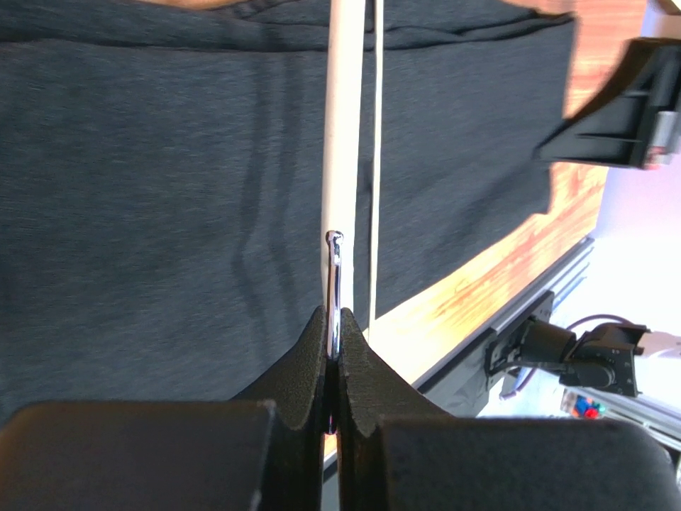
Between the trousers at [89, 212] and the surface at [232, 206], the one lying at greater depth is the surface at [232, 206].
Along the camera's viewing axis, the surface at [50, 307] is 17.3 centimetres out.
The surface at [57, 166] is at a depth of 16.4 centimetres.
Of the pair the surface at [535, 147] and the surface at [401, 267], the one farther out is the surface at [535, 147].
